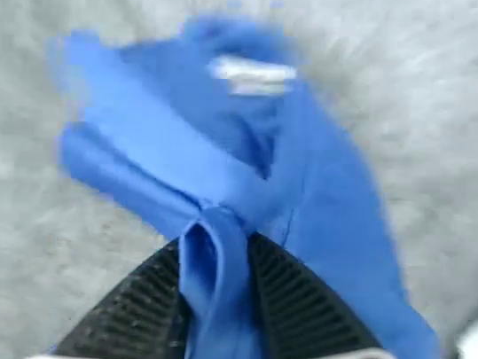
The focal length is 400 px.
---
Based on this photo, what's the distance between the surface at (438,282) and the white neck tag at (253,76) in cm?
14.2 cm.
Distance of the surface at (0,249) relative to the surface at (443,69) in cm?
22.4 cm.
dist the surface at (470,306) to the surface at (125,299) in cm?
19.1 cm.
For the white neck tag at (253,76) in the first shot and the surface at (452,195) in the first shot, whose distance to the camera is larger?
The surface at (452,195) in the first shot.
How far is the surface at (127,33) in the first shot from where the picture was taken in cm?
17.1 cm.
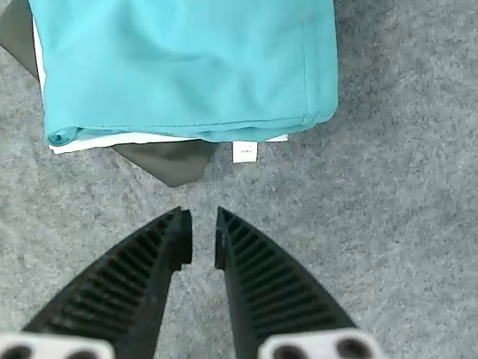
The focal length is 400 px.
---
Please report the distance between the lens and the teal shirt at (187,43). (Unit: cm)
20.5 cm.
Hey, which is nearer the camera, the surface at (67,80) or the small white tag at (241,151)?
The surface at (67,80).
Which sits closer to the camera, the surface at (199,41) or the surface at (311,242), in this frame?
The surface at (199,41).
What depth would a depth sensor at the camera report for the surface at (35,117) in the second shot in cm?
26.2 cm.
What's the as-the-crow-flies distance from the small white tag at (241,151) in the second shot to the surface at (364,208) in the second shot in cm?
9.4 cm.
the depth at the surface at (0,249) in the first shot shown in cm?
20.3 cm.
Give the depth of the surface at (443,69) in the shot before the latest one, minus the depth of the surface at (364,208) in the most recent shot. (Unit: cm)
-10.9 cm.
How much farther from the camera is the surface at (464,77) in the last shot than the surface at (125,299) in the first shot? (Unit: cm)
17.5 cm.
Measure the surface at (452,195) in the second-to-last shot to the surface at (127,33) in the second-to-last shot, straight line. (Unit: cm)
16.5 cm.
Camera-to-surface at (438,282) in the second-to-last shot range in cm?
20.5 cm.
